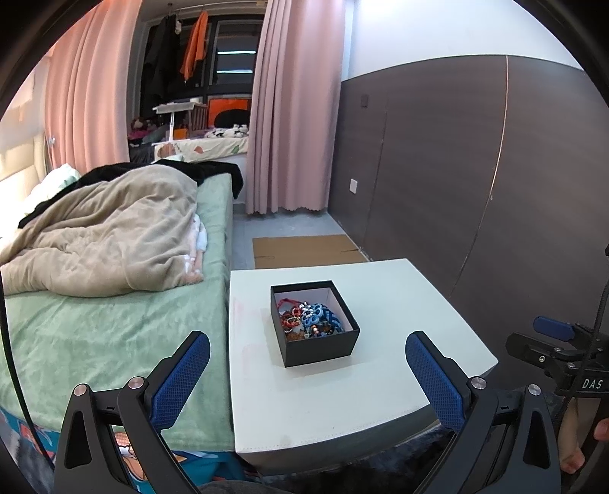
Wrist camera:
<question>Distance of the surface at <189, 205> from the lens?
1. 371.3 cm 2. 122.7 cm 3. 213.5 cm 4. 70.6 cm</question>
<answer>4</answer>
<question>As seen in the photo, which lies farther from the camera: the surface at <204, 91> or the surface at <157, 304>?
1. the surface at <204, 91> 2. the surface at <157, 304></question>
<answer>1</answer>
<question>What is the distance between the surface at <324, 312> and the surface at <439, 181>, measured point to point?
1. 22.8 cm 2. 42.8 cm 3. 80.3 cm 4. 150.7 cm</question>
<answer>3</answer>
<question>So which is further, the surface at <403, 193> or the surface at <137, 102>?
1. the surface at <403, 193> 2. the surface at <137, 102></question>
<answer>2</answer>
